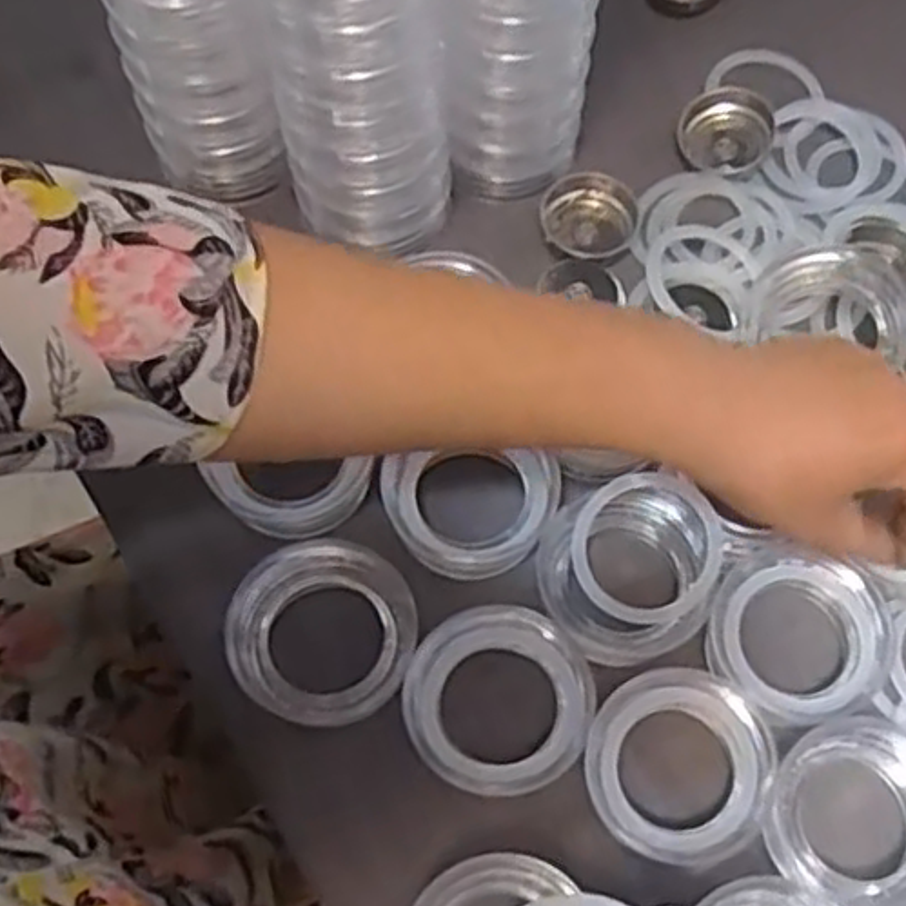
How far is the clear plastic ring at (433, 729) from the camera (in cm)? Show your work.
Endpoints: (400, 699), (597, 699)
True size ≈ 7.3 cm
Size in pixels = 597 - 400 = 197 px
Focal length ≈ 1080 px
Depth = focal length · true size / size in pixels = 1080 · 7.3 / 197 = 40.0 cm
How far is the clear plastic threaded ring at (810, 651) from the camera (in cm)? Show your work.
Endpoints: (704, 641), (893, 641)
True size ≈ 7.2 cm
Size in pixels = 893 - 704 = 189 px
Depth = focal length · true size / size in pixels = 1080 · 7.2 / 189 = 41.1 cm
